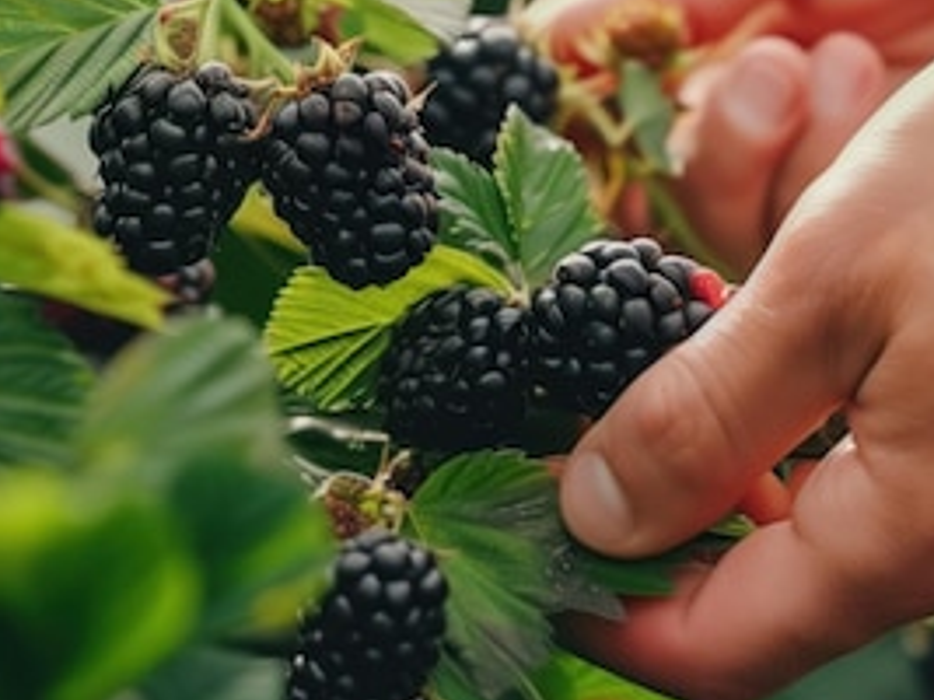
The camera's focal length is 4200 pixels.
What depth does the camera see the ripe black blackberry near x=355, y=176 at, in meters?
It's 0.52 meters away.
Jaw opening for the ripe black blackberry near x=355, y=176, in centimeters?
Best guess: 2 centimeters.
